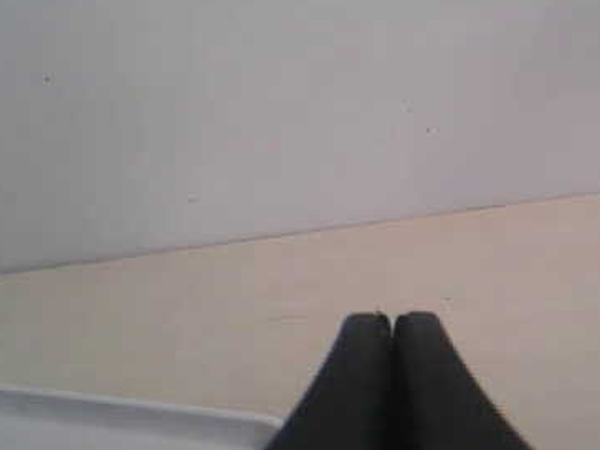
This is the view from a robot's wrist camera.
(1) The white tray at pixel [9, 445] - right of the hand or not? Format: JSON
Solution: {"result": false}
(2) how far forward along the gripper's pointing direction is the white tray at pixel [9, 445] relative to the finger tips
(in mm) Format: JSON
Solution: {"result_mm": 286}
